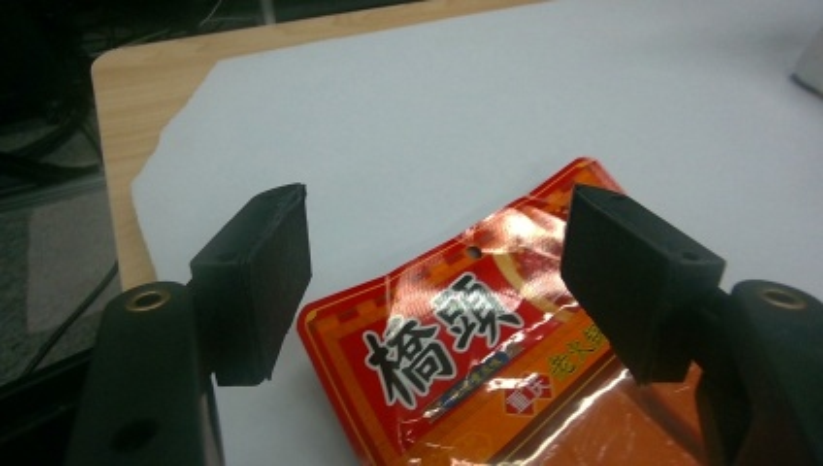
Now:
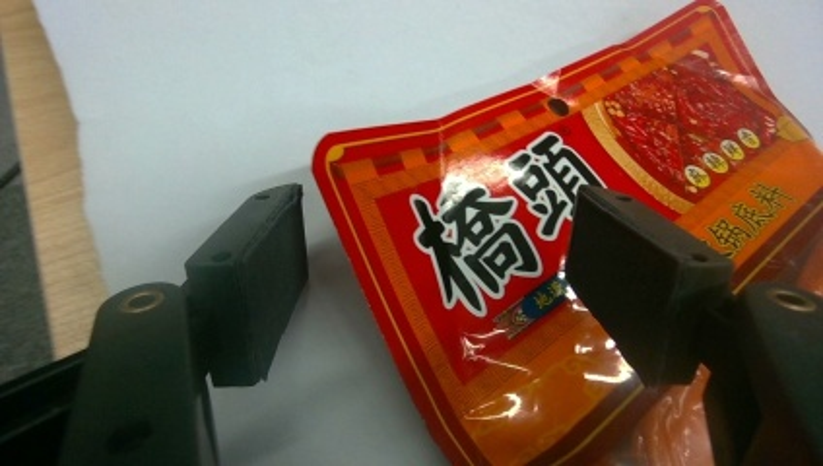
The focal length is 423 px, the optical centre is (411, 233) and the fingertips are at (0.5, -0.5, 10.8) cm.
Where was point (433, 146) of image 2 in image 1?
[382, 295]
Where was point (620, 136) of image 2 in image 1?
[520, 268]
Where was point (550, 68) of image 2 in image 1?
[474, 220]
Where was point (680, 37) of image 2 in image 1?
[568, 186]
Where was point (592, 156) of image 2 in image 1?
[497, 286]
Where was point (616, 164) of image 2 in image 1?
[515, 289]
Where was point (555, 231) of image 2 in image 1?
[467, 345]
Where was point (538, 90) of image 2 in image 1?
[459, 242]
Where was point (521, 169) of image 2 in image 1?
[443, 303]
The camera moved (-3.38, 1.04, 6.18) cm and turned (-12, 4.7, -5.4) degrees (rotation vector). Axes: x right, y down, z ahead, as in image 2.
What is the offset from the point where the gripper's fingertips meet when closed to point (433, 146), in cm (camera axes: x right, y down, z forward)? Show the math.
Match in image 1: (382, 295)
Lens distortion: small
Without the rotation = (382, 295) rotated by (12, -4.7, 5.4) degrees = (346, 202)
Shift in x = 346 − 433 = -87 px
Pixels from centre = 346 − 411 = -65 px
Depth = (focal length × move right − pixels from centre × move ahead) / shift = (423 × (-3.38) − (-65) × 6.18) / (-87) = (-1429.74 − (-401.7)) / (-87) = -1028.04 / (-87) = 11.8 cm
Right of the camera = (x − centre x) × depth / focal length = (433 − 411) × 11.8 / 423 = 0.6 cm
Down from the camera = (y − centre y) × depth / focal length = (146 − 233) × 11.8 / 423 = -2.4 cm
From the fingertips = (right, down, depth) − fingertips = (0.6, -2.4, 11.8) − (0.5, -0.5, 10.8) = (0.1, -1.9, 1.0) cm
Between the fingers? no
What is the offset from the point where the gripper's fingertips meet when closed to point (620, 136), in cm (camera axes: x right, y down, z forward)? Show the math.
Match in image 1: (520, 268)
Lens distortion: small
Without the rotation = (520, 268) rotated by (12, -4.7, 5.4) degrees = (484, 188)
Shift in x = 484 − 620 = -136 px
Pixels from centre = 484 − 411 = 73 px
Depth = (focal length × move right − pixels from centre × move ahead) / shift = (423 × (-3.38) − 73 × 6.18) / (-136) = (-1429.74 − 451.14) / (-136) = -1880.88 / (-136) = 13.8 cm
Right of the camera = (x − centre x) × depth / focal length = (620 − 411) × 13.8 / 423 = 6.8 cm
Down from the camera = (y − centre y) × depth / focal length = (136 − 233) × 13.8 / 423 = -3.2 cm
From the fingertips = (right, down, depth) − fingertips = (6.8, -3.2, 13.8) − (0.5, -0.5, 10.8) = (6.3, -2.7, 3.0) cm
Between the fingers? no
